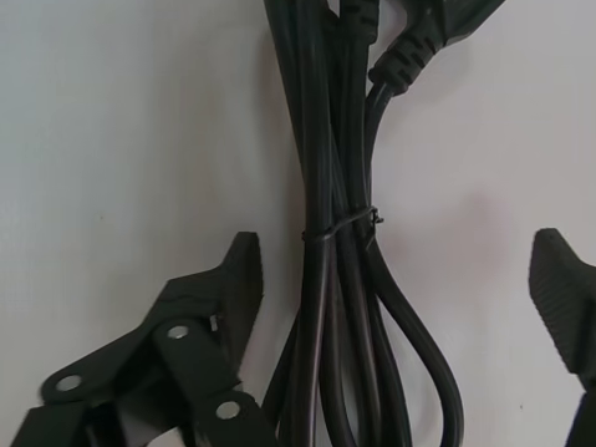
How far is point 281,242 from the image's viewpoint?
0.169 meters

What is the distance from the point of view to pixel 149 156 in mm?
158

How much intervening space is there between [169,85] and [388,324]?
0.097 metres

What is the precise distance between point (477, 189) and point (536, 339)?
0.060 metres

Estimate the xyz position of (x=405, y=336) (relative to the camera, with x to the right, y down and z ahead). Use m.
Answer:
(0.035, 0.037, 0.173)

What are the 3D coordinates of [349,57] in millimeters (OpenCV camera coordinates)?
(15, -46, 151)

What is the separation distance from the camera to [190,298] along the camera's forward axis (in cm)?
12.2

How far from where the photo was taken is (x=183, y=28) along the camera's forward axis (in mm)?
161

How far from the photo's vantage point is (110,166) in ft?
0.510

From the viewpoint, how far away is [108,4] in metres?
0.155

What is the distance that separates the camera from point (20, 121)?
14.9 cm

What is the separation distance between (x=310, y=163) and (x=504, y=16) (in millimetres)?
98

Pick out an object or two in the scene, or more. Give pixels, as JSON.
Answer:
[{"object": "tied black power cable", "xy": [334, 174]}]

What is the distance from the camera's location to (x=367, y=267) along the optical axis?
6.08 inches

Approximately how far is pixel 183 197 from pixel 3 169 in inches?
1.75
